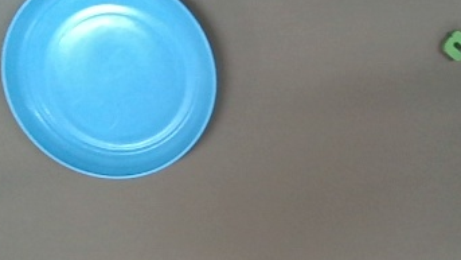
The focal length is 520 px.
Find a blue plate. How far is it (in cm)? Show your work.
Pixel: (108, 72)
Endpoints: (2, 74), (217, 74)
Size in pixels = 217 - 2 = 215 px
Real size ≈ 20.0 cm
Distance = focal length × real size / size in pixels = 520 × 20.0 / 215 = 48.4 cm
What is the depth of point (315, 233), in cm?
57.8
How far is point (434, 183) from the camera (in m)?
0.564
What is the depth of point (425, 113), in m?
0.538
